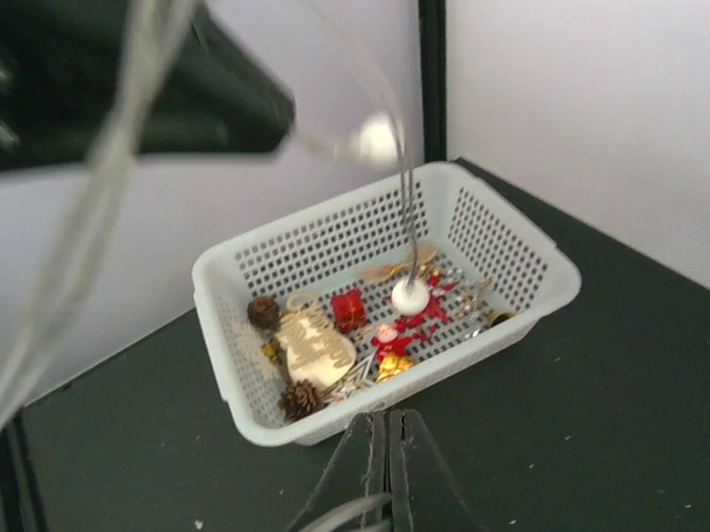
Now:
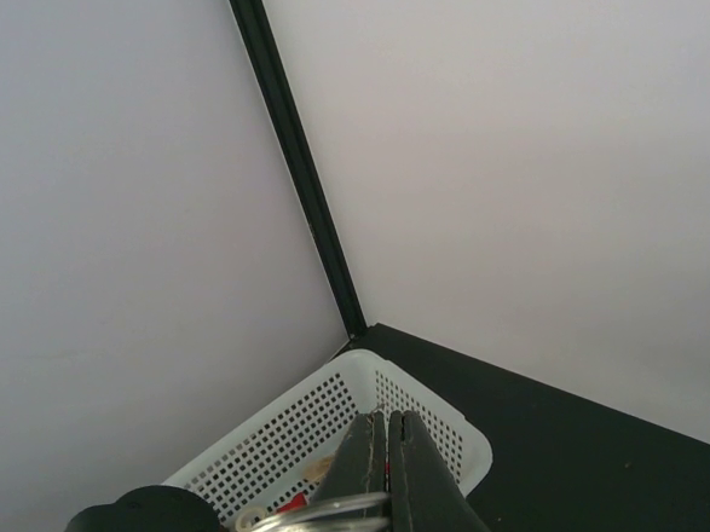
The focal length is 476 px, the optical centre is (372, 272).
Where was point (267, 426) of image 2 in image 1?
[336, 216]
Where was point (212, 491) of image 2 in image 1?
[268, 265]
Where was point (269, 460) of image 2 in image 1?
[329, 252]
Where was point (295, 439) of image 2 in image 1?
[360, 239]
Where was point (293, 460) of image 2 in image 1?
[352, 259]
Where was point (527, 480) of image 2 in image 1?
[597, 332]
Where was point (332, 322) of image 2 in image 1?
[412, 145]
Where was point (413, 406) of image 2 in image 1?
[495, 230]
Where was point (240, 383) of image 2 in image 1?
[308, 178]
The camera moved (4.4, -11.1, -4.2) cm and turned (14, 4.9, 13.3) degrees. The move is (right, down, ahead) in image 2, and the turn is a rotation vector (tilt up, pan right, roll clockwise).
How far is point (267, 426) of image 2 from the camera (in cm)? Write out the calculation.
Match in image 1: (336, 216)
Lens distortion: small
Without the rotation = (336, 216) rotated by (-14, -4.9, -13.3) degrees = (296, 347)
Disparity in y = 347 − 426 = -79 px
Pixels from centre = 347 − 272 = 75 px
Depth = (focal length × move down − pixels from centre × move ahead) ÷ disparity = (476 × (-11.1) − 75 × (-4.2)) ÷ (-79) = (-5283.6 − (-315)) ÷ (-79) = -4968.6 ÷ (-79) = 62.9 cm
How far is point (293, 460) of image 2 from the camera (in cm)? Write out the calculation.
Match in image 1: (352, 259)
Lens distortion: small
Without the rotation = (352, 259) rotated by (-14, -4.9, -13.3) degrees = (321, 386)
Disparity in y = 386 − 460 = -74 px
Pixels from centre = 386 − 272 = 114 px
Depth = (focal length × move down − pixels from centre × move ahead) ÷ disparity = (476 × (-11.1) − 114 × (-4.2)) ÷ (-74) = (-5283.6 − (-478.8)) ÷ (-74) = -4804.8 ÷ (-74) = 64.9 cm
